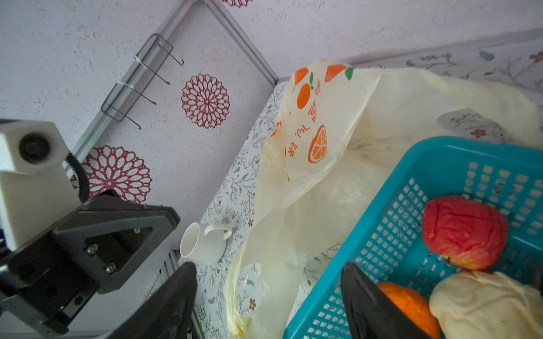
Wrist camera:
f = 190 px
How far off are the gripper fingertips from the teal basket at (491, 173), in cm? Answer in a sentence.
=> Measured at the fingertips, my distance to the teal basket at (491, 173) is 24.1 centimetres.
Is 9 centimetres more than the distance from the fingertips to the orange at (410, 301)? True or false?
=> false
